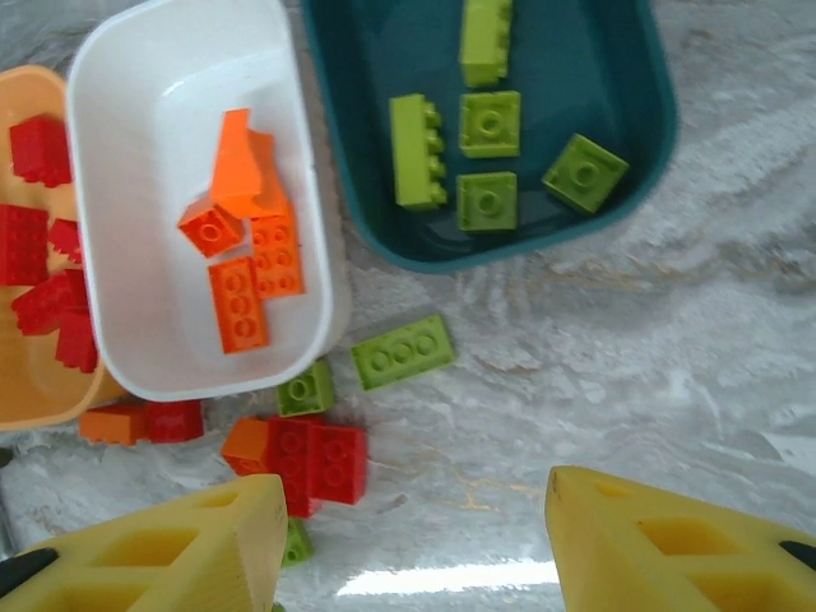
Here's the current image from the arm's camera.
### With the camera turning leftward, would whatever is at the centre of the current view leave the shot earlier or later than the orange tray at pixel (19, 413)?
earlier

### Does the right half of the photo contain more or less of the orange tray at pixel (19, 413) than the left half?
less

